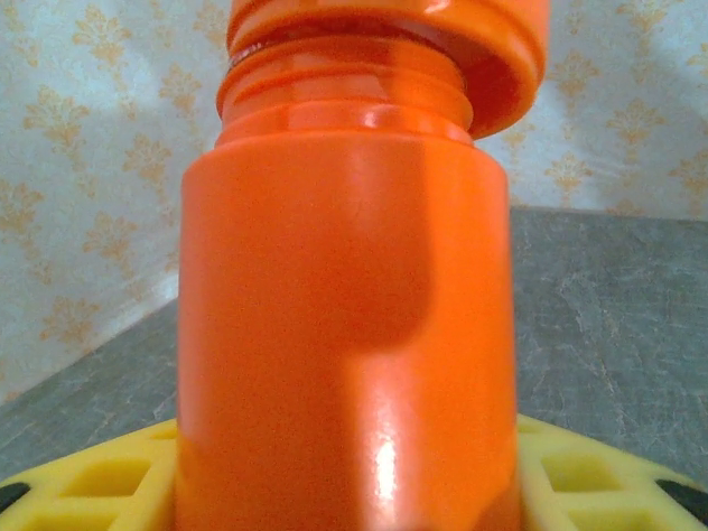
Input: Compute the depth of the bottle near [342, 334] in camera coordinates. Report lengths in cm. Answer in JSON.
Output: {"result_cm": 5.1}
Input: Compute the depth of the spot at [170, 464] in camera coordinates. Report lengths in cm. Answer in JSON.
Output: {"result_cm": 6.5}
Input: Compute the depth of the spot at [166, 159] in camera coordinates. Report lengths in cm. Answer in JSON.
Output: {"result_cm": 50.6}
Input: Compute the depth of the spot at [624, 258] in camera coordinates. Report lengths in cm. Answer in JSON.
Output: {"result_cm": 44.1}
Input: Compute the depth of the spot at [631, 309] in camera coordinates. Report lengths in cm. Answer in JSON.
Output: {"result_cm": 36.7}
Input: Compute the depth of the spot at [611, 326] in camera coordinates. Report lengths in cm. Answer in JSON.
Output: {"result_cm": 35.2}
